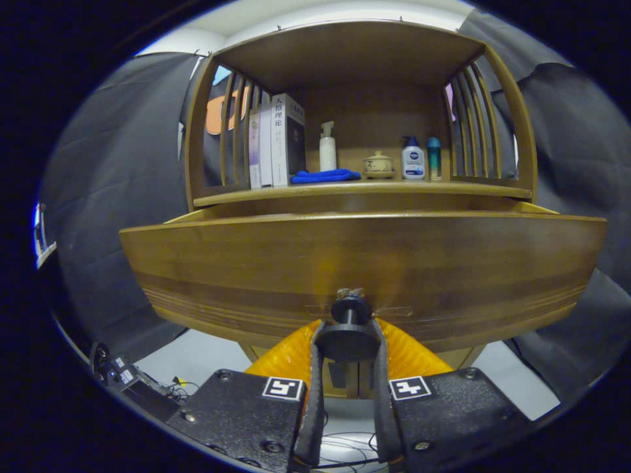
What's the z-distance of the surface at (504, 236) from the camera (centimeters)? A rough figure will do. 10
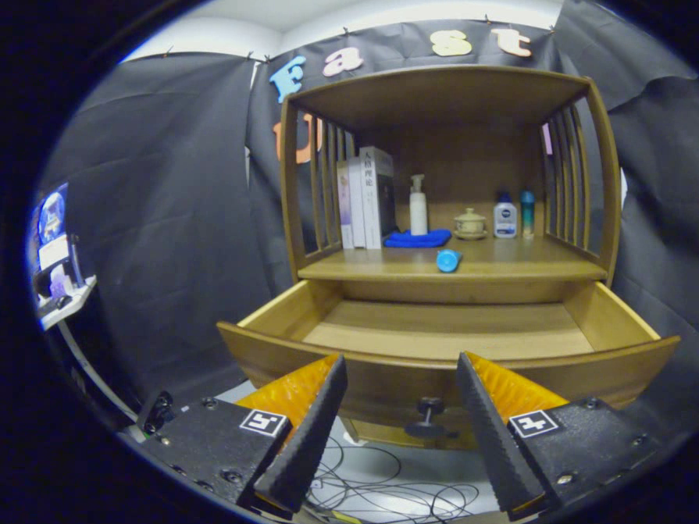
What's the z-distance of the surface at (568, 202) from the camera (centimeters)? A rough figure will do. 36
